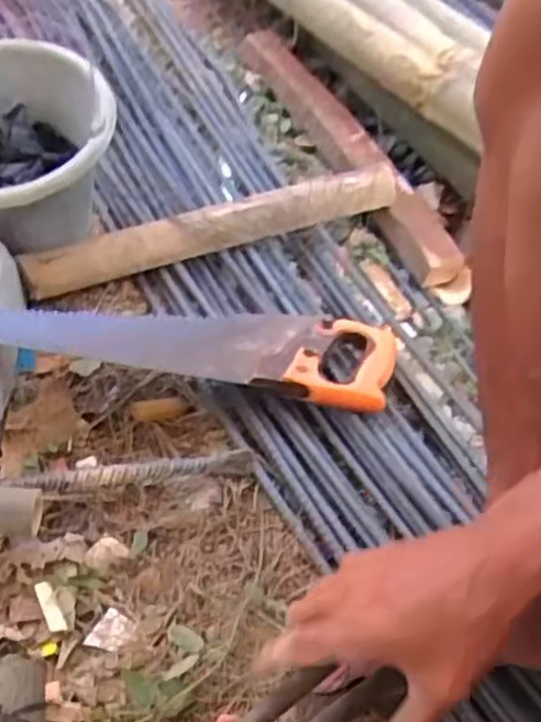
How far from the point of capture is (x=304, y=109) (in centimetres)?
123.8

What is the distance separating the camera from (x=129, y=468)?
30.03 inches

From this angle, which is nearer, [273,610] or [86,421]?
[273,610]

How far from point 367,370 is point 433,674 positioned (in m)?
0.47

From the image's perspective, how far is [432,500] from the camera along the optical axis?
769 millimetres

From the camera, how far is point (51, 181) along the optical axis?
0.84m

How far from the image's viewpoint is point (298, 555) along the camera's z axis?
28.88 inches

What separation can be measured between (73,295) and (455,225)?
1.758ft

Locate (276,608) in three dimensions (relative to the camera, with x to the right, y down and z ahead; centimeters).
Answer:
(0.7, 24.0, 68.9)

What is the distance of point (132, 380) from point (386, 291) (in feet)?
1.18

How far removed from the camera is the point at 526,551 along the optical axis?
387 mm

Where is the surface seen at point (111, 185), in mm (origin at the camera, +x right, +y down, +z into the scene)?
(-217, -220, 1053)

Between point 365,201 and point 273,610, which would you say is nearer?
point 273,610

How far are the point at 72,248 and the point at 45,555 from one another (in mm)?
393

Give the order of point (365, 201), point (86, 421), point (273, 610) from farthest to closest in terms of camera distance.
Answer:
1. point (365, 201)
2. point (86, 421)
3. point (273, 610)

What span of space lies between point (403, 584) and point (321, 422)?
1.443 ft

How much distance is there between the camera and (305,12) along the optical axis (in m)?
1.29

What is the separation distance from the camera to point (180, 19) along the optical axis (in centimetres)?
147.7

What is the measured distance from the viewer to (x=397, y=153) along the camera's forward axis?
4.073 ft

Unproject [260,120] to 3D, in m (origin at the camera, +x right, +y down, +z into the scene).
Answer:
(-0.026, -0.346, 1.270)

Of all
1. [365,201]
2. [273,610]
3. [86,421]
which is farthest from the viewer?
[365,201]

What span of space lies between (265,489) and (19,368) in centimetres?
31.8
